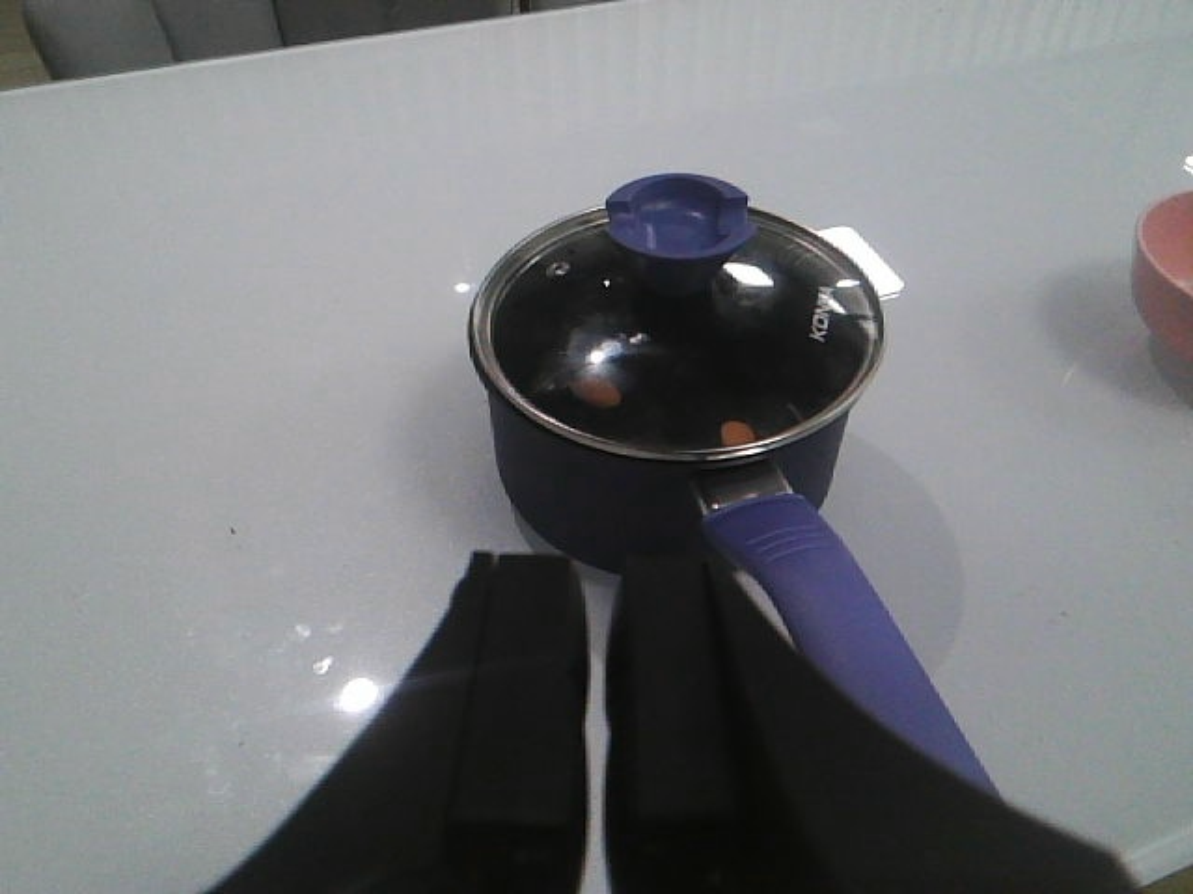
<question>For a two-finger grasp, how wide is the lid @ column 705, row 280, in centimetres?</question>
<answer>It measures about 11.3 centimetres.</answer>
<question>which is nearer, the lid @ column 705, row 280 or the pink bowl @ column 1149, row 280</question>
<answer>The lid, I think.</answer>
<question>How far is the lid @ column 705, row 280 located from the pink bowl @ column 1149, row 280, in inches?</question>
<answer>The distance is about 10.1 inches.</answer>
